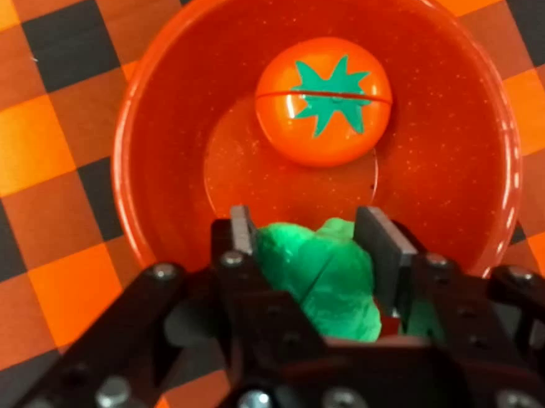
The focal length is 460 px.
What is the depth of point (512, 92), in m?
0.24
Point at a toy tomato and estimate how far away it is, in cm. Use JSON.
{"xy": [325, 95], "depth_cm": 19.2}
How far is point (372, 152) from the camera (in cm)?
23.1
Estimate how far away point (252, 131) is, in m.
0.23
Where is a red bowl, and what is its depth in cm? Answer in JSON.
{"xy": [197, 163], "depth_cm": 22.7}
